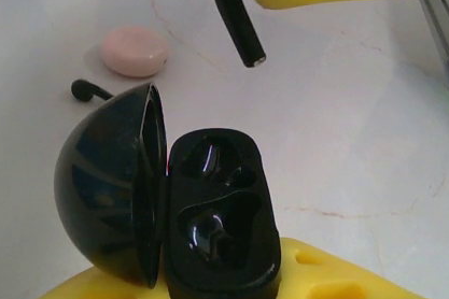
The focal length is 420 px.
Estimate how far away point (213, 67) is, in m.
0.344
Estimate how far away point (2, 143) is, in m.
0.238
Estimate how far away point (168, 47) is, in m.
0.322
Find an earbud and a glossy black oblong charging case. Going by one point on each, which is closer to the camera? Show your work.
Earbud: at (83, 89), depth ≈ 27.4 cm
Glossy black oblong charging case: at (210, 213), depth ≈ 7.8 cm
Compare the depths: 7.8 < 27.4
Closer to the camera: glossy black oblong charging case
